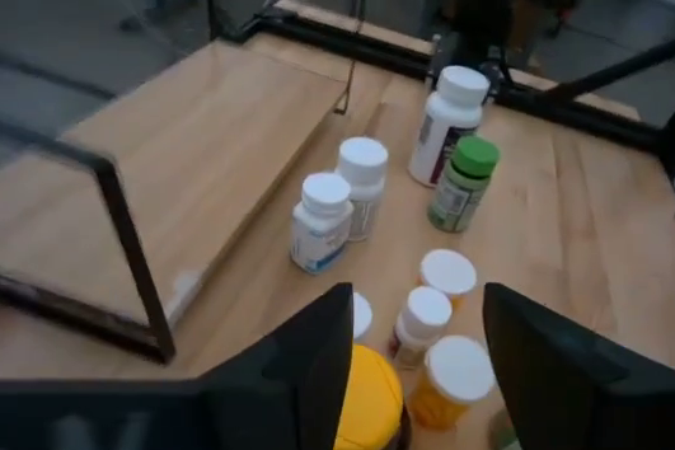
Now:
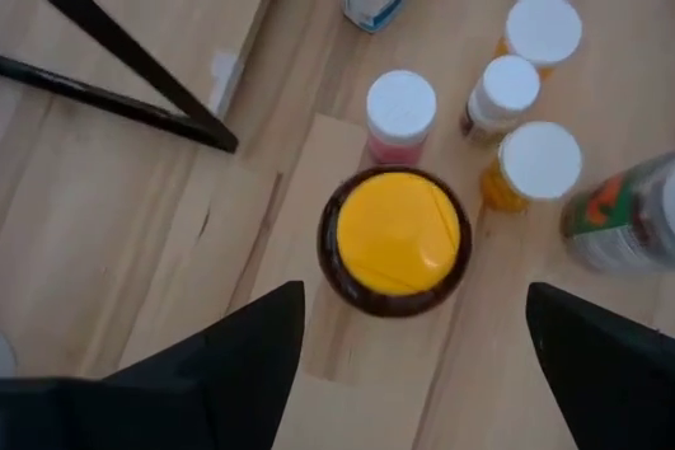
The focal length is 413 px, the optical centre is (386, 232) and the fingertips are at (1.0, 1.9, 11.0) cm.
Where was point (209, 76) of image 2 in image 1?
[170, 290]
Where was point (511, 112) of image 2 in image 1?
[432, 328]
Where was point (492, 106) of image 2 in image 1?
[417, 323]
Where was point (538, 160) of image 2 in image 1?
[460, 364]
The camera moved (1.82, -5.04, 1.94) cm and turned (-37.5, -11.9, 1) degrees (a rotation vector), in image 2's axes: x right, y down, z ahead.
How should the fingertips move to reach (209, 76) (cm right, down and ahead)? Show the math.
In image 1: (170, 290)
Lens distortion: small
Corrected for the turn = (170, 290) rotated by (37.5, 11.9, -1) degrees = (251, 8)
Shift in y = 8 - 76 = -68 px
Pixels from centre = 8 - 232 = -224 px
Depth = (focal length × move down - pixels from centre × move ahead) / shift = (413 × (-5.04) - (-224) × 1.94) / (-68) = (-2081.52 - (-434.56)) / (-68) = -1646.96 / (-68) = 24.2 cm
Right of the camera ≈ -10.5 cm
Down from the camera ≈ -9.2 cm
From the fingertips = (right, down, depth) - fingertips = (-10.5, -9.2, 24.2) - (1.0, 1.9, 11.0) = (-11.5, -11.1, 13.2) cm
Between the fingers? no
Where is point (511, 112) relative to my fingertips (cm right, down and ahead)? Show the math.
In image 1: (432, 328)
Lens distortion: small
Corrected for the turn = (432, 328) rotated by (37.5, 11.9, -1) degrees = (532, 39)
Shift in y = 39 - 112 = -73 px
Pixels from centre = 39 - 232 = -193 px
Depth = (focal length × move down - pixels from centre × move ahead) / shift = (413 × (-5.04) - (-193) × 1.94) / (-73) = (-2081.52 - (-374.42)) / (-73) = -1707.1 / (-73) = 23.4 cm
Right of the camera = (x - centre x) × depth / focal length = (511 - 386) × 23.4 / 413 = 7.1 cm
Down from the camera = (y - centre y) × depth / focal length = (112 - 232) × 23.4 / 413 = -6.8 cm
From the fingertips = (right, down, depth) - fingertips = (7.1, -6.8, 23.4) - (1.0, 1.9, 11.0) = (6.1, -8.7, 12.4) cm
Between the fingers? no
